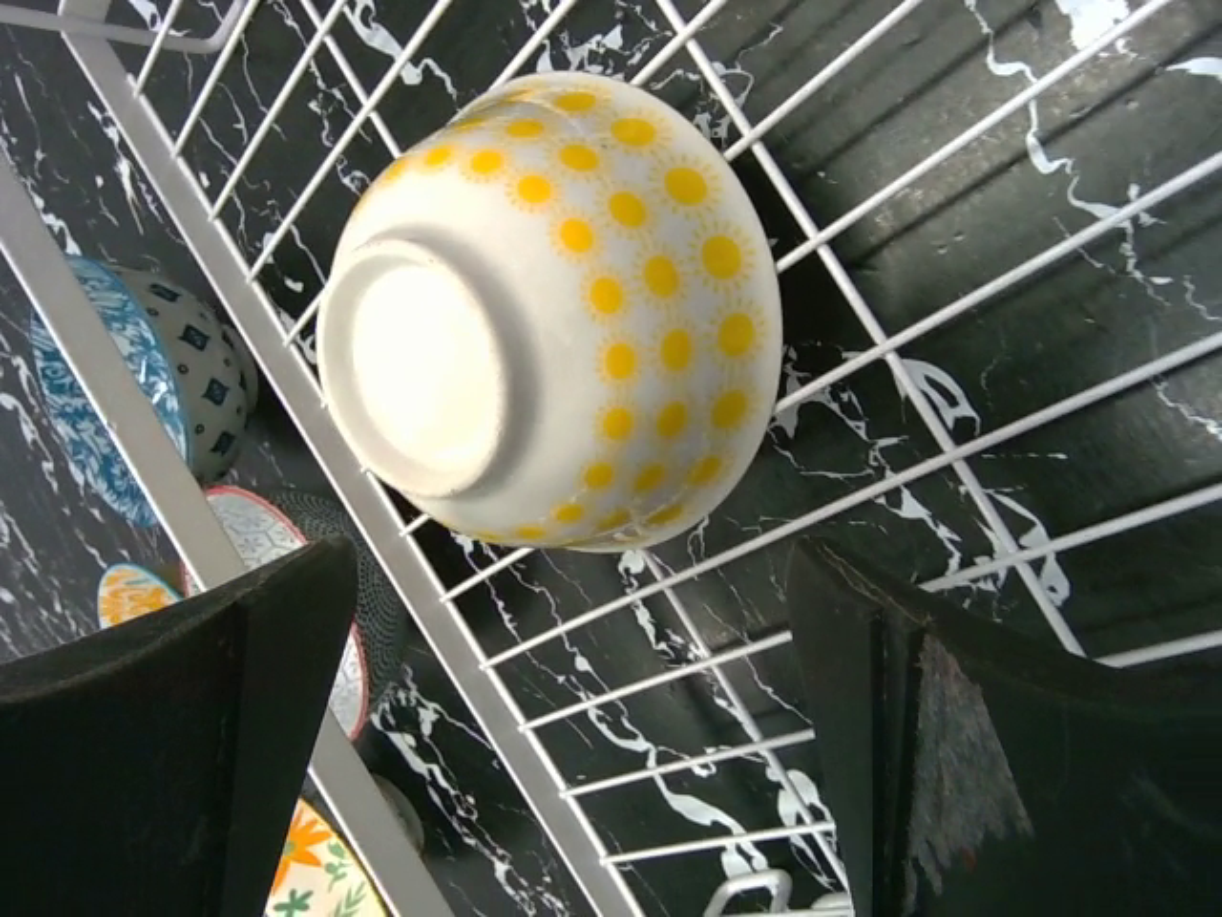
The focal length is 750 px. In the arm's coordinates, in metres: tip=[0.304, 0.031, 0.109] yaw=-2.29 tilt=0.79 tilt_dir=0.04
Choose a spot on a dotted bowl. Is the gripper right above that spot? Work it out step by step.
Dotted bowl: pixel (548, 319)
Spot straight below the gripper: (629, 514)
Gap right in the image: about -0.008 m
Gap up in the image: about 0.044 m
Image right, in the arm's axes = (cos(yaw), sin(yaw)) = (cos(-2.29), sin(-2.29)) = (-0.659, -0.752)
Image up, in the arm's axes = (-sin(yaw), cos(yaw)) = (0.752, -0.659)
Move = gap right * image right + gap up * image up = -0.008 * (-0.659, -0.752) + 0.044 * (0.752, -0.659) = (0.038, -0.023) m
New position = tip + move = (0.304, 0.031) + (0.038, -0.023) = (0.342, 0.008) m
Distance to move = sqrt(0.038^2 + (-0.023)^2) = 0.044 m
Lined up (within 0.02 m)? 0.044 >= 0.02, so no
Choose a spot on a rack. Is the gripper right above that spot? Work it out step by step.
Rack: pixel (159, 144)
Spot straight below the gripper: (629, 514)
Gap right in the image: about -0.206 m
Gap up in the image: about 0.082 m
Image right, in the arm's axes = (cos(yaw), sin(yaw)) = (cos(-2.29), sin(-2.29)) = (-0.659, -0.752)
Image up, in the arm's axes = (-sin(yaw), cos(yaw)) = (0.752, -0.659)
Move = gap right * image right + gap up * image up = -0.206 * (-0.659, -0.752) + 0.082 * (0.752, -0.659) = (0.197, 0.101) m
New position = tip + move = (0.304, 0.031) + (0.197, 0.101) = (0.501, 0.132) m
Distance to move = sqrt(0.197^2 + 0.101^2) = 0.221 m
Lined up (within 0.02 m)? 0.221 >= 0.02, so no
